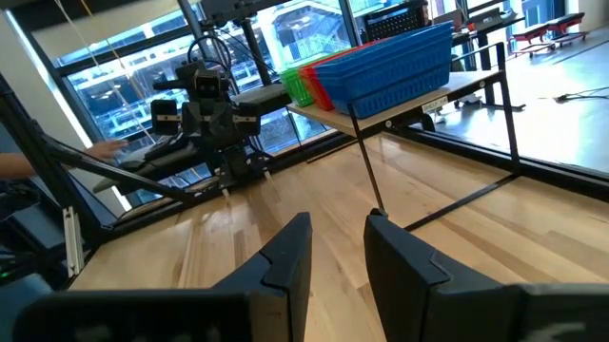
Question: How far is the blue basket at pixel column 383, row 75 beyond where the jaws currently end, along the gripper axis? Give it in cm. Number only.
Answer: 27.0

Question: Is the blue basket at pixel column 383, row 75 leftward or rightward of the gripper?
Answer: right

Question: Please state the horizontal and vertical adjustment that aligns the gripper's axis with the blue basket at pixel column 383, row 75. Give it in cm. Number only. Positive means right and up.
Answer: (6.9, 3.6)

